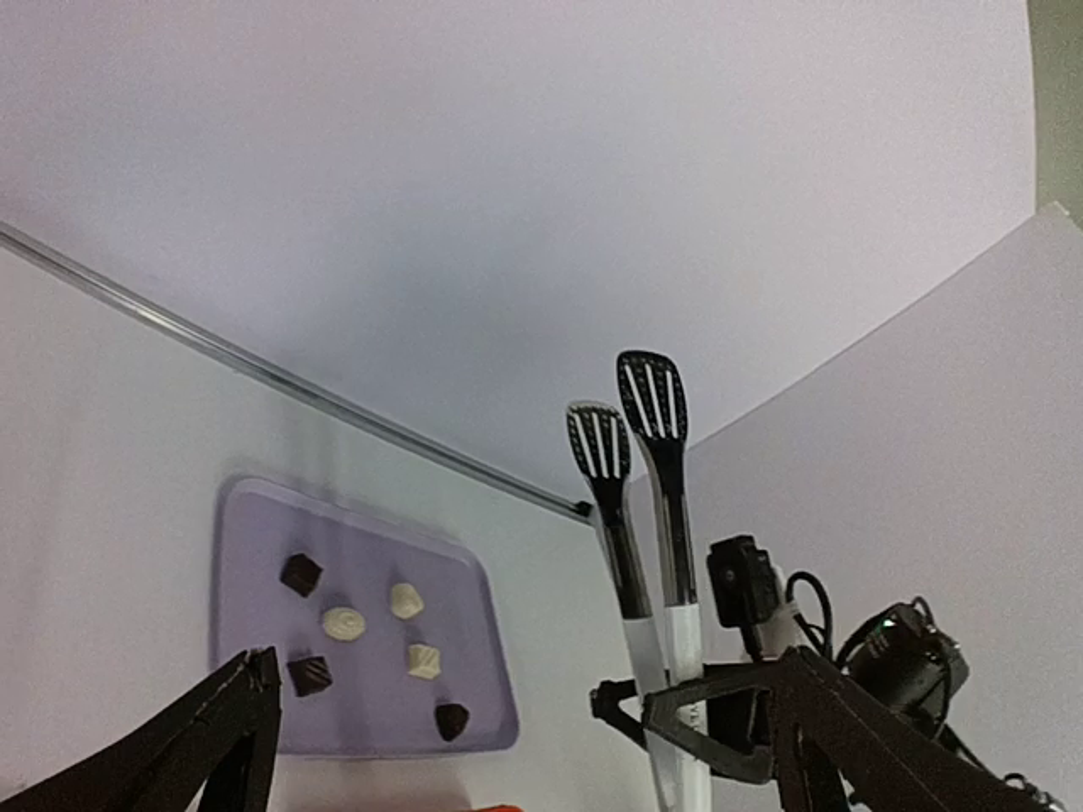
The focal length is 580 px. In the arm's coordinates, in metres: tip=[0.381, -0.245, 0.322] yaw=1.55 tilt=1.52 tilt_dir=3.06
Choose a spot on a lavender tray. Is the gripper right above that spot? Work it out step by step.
Lavender tray: pixel (374, 714)
Spot straight below the gripper: (75, 800)
Offset right in the image: about 0.181 m
Offset up in the image: about 0.164 m
Image right, in the arm's axes = (cos(yaw), sin(yaw)) = (cos(1.55), sin(1.55)) = (0.021, 1.000)
Image up, in the arm's axes = (-sin(yaw), cos(yaw)) = (-1.000, 0.021)
Move = offset right * image right + offset up * image up = 0.181 * (0.021, 1.000) + 0.164 * (-1.000, 0.021) = (-0.160, 0.184) m
New position = tip + move = (0.381, -0.245) + (-0.160, 0.184) = (0.221, -0.061) m
Distance to move = sqrt((-0.160)^2 + 0.184^2) = 0.244 m
Lined up (within 0.02 m)? 0.244 >= 0.02, so no
